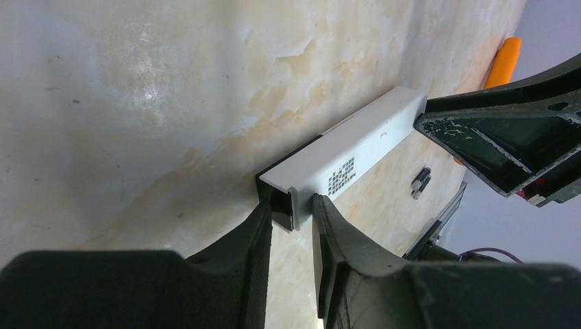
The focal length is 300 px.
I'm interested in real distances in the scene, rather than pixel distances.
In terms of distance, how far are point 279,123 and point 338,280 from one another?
0.085m

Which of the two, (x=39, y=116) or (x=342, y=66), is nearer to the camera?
(x=39, y=116)

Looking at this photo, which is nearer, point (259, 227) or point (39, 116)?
point (39, 116)

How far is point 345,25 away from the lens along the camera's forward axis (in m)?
0.162

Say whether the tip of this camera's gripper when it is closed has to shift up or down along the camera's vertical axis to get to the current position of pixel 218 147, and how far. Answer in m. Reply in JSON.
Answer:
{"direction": "up", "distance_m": 0.027}

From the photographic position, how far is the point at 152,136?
0.102 m

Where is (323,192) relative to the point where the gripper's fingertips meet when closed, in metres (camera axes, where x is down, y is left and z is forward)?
(-0.005, -0.015, 0.004)

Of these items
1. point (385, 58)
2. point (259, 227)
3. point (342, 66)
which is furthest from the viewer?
point (385, 58)

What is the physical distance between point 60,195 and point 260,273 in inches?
2.49

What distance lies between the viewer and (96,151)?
9.0cm

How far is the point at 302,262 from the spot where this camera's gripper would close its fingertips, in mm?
88

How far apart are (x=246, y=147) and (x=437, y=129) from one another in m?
0.149

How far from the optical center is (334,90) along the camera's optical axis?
17.4 centimetres

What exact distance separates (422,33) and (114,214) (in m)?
0.253

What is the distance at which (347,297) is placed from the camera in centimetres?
7.5

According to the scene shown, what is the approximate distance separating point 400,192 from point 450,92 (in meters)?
0.142

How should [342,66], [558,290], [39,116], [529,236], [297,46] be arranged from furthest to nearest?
[529,236]
[342,66]
[297,46]
[39,116]
[558,290]

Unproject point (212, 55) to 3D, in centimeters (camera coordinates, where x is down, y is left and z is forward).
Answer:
(-4.0, 3.1, 10.8)

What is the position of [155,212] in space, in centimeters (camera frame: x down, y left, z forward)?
(1.8, 5.3, 11.2)

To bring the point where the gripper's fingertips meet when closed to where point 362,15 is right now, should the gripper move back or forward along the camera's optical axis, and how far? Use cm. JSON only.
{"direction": "forward", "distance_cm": 2.1}

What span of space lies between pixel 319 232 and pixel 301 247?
0.102 metres

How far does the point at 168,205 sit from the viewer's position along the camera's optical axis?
11.6cm

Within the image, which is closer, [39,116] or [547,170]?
[39,116]

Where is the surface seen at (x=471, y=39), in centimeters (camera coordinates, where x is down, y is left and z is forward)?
(-15.2, -21.4, 35.7)

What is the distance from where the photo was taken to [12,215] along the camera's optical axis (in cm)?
8.0

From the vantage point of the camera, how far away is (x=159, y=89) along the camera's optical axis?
98 mm

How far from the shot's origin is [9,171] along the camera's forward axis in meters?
0.076
